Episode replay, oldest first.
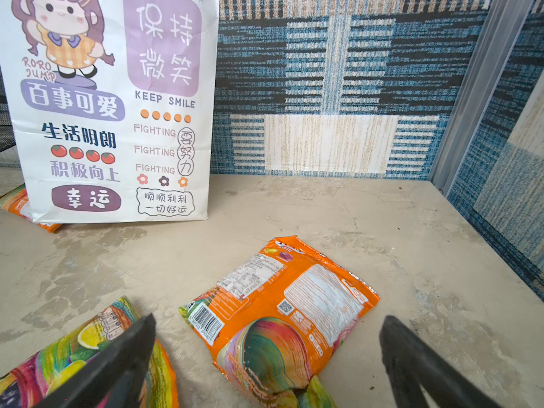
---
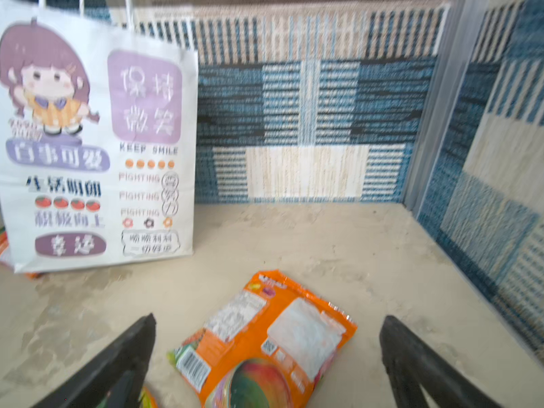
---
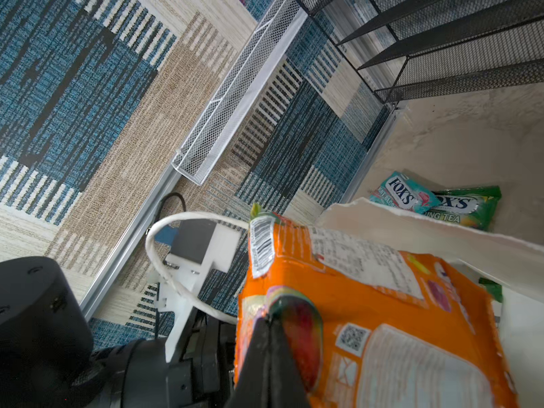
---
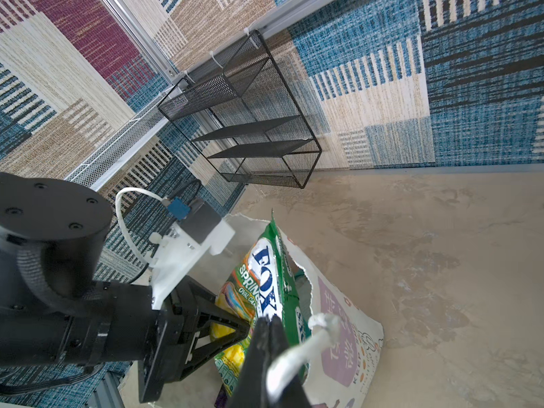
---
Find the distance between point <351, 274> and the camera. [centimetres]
44.8

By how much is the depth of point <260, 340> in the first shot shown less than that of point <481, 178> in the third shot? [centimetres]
22.0

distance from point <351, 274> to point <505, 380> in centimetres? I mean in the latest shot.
22.0

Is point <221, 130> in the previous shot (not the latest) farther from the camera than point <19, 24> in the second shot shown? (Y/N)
Y

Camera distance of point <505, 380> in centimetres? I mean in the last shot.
27.5

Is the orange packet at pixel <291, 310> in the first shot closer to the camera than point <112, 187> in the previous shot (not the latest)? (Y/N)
Y

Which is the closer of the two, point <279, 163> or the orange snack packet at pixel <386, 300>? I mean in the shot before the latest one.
orange snack packet at pixel <386, 300>

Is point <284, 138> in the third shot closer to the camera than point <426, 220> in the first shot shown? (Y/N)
N

